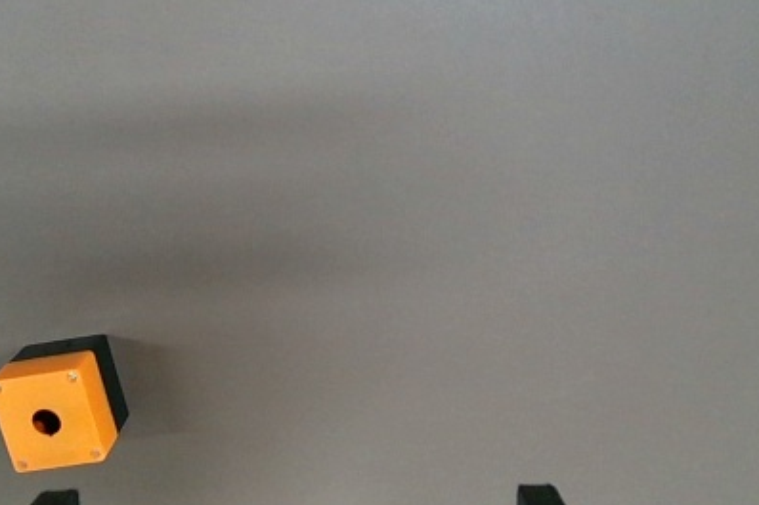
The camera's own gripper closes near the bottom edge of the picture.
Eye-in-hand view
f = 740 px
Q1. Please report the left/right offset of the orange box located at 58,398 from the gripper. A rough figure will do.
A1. Left by 8 in.

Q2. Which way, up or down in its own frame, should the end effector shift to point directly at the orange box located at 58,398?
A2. Down.

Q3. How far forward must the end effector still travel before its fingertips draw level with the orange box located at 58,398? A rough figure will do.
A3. 15 in.

